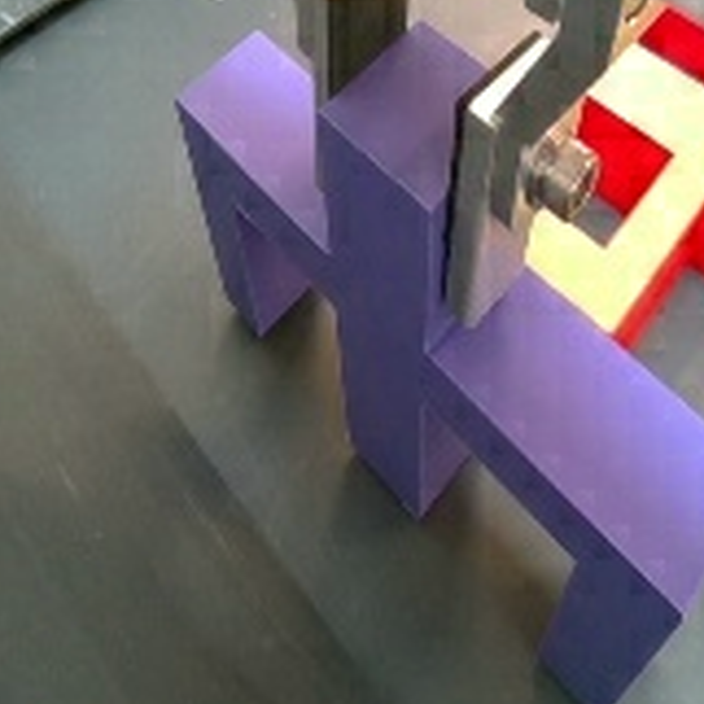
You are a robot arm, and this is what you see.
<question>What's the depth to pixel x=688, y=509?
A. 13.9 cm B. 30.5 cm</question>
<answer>A</answer>
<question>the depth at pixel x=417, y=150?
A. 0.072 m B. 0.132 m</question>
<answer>B</answer>
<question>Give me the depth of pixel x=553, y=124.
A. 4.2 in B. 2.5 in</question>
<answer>A</answer>
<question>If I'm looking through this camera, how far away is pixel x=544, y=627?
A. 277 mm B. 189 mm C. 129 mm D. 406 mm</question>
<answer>B</answer>
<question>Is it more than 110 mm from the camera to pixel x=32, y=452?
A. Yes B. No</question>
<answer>A</answer>
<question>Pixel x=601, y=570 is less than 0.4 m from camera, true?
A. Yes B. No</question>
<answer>A</answer>
